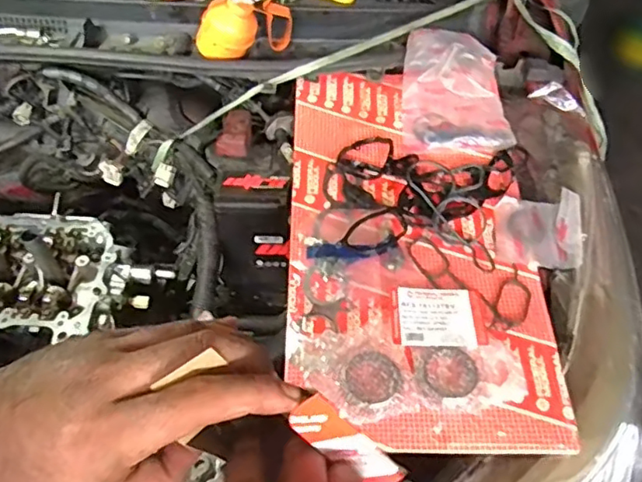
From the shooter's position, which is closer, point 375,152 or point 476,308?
point 476,308

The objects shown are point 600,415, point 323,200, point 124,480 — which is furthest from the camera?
point 323,200

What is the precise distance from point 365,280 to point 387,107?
28.3 centimetres

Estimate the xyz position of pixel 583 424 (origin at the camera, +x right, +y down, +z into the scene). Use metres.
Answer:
(0.263, 0.183, 0.594)

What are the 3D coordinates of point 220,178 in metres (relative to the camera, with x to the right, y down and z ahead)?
(-0.140, -0.087, 0.811)

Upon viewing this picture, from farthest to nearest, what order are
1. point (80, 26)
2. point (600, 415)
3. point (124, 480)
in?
point (80, 26) → point (600, 415) → point (124, 480)

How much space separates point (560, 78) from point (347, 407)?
0.605 meters

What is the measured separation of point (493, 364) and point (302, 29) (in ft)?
1.805

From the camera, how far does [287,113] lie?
0.844 metres

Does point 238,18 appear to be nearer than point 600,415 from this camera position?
No

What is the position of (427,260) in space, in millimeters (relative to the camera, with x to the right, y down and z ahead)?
(126, 22, 691)

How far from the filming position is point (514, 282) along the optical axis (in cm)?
67.7

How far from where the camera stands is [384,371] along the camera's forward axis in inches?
23.63

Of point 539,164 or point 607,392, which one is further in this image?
point 539,164

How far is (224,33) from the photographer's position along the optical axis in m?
0.787

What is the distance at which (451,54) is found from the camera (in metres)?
0.802

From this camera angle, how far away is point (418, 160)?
76.9cm

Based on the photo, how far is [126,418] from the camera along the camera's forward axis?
0.240 m

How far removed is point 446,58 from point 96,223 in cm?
60.1

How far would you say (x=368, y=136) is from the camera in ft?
2.584

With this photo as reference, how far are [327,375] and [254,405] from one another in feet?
1.194

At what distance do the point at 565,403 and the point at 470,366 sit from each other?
10.1 cm

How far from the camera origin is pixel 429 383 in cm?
59.7
